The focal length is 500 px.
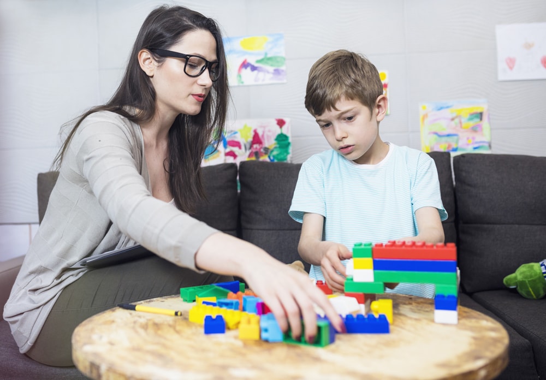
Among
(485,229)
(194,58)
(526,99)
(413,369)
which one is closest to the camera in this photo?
(413,369)

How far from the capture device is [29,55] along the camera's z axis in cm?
262

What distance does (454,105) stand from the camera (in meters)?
2.44

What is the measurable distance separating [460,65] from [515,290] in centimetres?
112

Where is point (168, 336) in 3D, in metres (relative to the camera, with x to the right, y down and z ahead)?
(-0.18, 0.25, 0.84)

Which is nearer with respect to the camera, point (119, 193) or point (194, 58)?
point (119, 193)

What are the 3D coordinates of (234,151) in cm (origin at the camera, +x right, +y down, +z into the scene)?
(-19, -19, 250)

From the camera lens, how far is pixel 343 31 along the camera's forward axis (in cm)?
248

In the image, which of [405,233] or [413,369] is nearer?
[413,369]

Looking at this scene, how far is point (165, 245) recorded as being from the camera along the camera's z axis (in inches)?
34.3

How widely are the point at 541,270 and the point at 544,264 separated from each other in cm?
4

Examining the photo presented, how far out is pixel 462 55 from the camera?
2.44m

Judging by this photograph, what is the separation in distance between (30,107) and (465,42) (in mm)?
2238

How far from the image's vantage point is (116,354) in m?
0.74

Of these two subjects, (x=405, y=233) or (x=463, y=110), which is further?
(x=463, y=110)

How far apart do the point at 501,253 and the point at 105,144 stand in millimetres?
1586

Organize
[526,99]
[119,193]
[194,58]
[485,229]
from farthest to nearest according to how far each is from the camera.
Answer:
1. [526,99]
2. [485,229]
3. [194,58]
4. [119,193]

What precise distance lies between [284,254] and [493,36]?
1.49m

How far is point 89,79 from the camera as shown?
2.60 m

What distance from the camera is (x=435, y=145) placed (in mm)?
2443

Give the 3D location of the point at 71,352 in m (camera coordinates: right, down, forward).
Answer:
(-0.51, 0.41, 1.27)

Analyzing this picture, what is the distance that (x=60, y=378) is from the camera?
1.27m

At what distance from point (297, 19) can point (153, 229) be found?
1.89m
